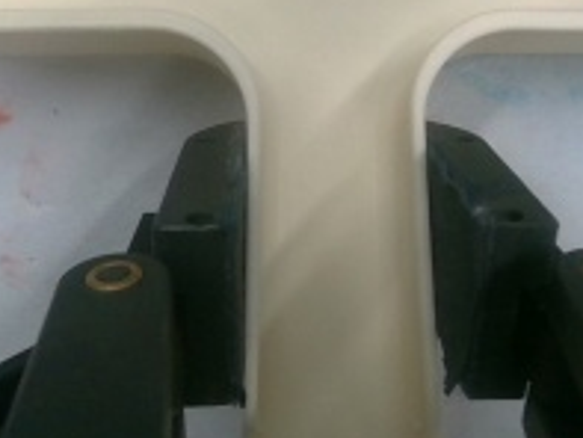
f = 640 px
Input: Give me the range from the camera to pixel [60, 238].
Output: Around 11.1 cm.
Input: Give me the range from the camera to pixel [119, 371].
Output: Around 5.4 cm.
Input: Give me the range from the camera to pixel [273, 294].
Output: Around 10.0 cm.
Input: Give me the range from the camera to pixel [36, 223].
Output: Around 11.1 cm.
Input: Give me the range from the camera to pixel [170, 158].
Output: Around 11.2 cm.
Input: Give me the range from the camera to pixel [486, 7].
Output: Around 10.6 cm.
